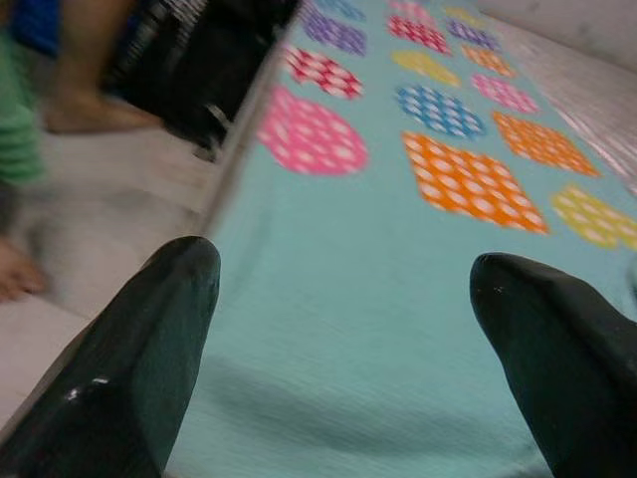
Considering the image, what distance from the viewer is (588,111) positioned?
79.9cm

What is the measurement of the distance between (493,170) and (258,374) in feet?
1.207

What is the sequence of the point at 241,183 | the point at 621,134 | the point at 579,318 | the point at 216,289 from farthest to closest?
the point at 621,134
the point at 241,183
the point at 216,289
the point at 579,318

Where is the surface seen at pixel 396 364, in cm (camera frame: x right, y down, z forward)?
(4.0, 7.0, 22.3)

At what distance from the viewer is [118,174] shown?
881mm

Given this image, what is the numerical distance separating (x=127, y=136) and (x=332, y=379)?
947 millimetres

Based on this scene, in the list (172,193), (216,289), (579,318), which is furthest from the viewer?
(172,193)

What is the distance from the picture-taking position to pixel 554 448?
0.232 feet

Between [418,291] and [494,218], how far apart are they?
14.9 centimetres

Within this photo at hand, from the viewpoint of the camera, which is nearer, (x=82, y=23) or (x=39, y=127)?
(x=82, y=23)

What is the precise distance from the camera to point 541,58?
103.1 centimetres

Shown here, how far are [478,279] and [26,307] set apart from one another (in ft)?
2.537

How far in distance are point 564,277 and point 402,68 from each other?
0.613m

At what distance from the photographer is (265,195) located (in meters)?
0.295

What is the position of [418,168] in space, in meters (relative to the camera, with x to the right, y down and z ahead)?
(0.094, -0.067, 0.400)

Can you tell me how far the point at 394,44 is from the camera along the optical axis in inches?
27.72

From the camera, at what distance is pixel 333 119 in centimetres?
42.4

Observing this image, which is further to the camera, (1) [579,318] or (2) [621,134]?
(2) [621,134]

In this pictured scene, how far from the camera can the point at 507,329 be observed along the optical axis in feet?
0.281

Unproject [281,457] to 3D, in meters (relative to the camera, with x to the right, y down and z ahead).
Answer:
(-0.021, 0.107, 0.197)

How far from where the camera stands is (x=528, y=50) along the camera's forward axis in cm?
105.0

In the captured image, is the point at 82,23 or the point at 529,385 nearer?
the point at 529,385

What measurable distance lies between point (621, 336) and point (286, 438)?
0.566 ft
